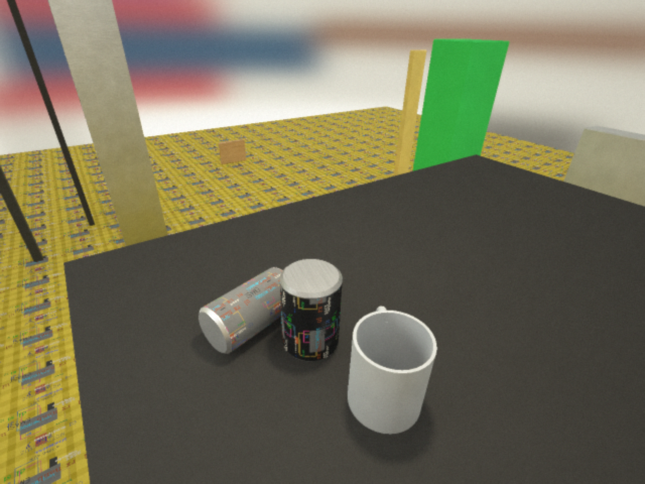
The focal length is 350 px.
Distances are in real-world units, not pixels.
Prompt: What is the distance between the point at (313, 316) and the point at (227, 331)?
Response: About 10.6 cm

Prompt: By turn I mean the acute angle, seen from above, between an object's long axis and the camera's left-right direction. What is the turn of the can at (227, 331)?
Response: About 49°

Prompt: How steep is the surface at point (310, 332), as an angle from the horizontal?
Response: About 90°

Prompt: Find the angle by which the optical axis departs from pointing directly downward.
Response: About 59°

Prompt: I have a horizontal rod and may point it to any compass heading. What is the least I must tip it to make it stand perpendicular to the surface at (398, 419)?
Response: About 0°

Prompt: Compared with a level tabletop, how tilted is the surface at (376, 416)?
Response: About 90°

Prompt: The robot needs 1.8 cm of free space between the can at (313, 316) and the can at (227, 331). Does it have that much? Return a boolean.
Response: False

